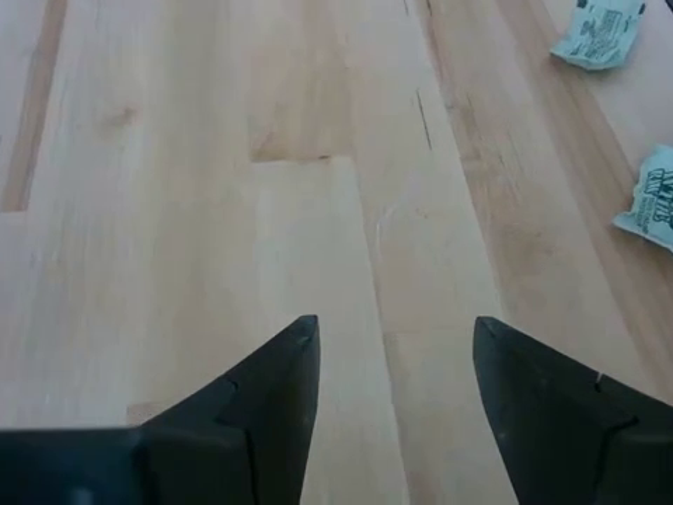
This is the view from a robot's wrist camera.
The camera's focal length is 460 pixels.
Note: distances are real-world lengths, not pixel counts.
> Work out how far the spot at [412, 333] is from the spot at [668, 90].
7.0 inches.
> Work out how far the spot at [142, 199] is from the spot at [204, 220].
1.1 inches.
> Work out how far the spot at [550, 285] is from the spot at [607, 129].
3.4 inches.
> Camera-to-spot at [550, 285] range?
6.6 inches.
